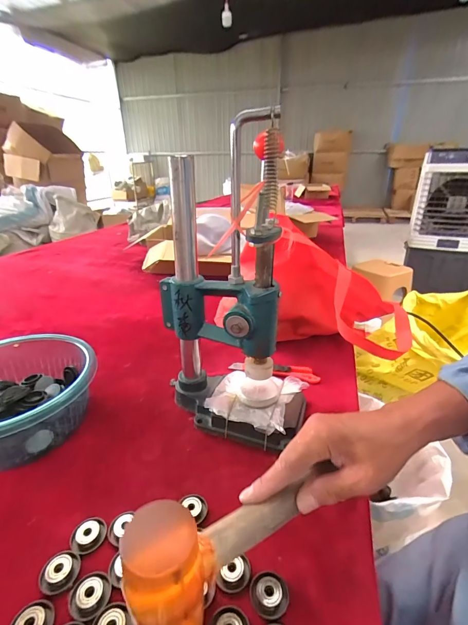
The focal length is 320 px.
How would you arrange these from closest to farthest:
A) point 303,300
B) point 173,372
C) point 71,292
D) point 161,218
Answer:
1. point 173,372
2. point 303,300
3. point 71,292
4. point 161,218

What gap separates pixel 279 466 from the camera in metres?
0.279

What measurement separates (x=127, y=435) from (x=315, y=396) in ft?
0.981

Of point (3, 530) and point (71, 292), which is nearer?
point (3, 530)

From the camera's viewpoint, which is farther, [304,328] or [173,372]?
[304,328]

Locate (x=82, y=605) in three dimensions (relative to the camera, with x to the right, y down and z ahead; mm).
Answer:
(-128, 247, 266)

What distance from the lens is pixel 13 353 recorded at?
0.511m

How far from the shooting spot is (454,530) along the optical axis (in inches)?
16.53

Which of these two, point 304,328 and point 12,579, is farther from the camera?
point 304,328

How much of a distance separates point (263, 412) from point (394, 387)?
91.2 cm

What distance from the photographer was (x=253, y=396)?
443 mm

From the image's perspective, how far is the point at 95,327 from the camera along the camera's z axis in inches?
29.08

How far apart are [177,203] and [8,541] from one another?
394 mm

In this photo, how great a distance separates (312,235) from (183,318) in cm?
153.1

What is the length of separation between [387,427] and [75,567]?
31.7cm

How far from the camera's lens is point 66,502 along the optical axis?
35.0 centimetres

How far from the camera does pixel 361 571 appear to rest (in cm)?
30.2

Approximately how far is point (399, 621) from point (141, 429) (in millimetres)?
376

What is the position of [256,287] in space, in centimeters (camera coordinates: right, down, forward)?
(2.8, -3.1, 38.5)

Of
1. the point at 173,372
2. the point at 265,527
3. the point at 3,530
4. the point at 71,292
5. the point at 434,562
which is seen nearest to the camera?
the point at 265,527

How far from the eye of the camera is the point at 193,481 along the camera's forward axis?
15.08 inches

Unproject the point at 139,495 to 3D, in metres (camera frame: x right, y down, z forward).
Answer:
(-0.109, 0.212, 0.367)

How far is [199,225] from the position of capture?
0.918 metres
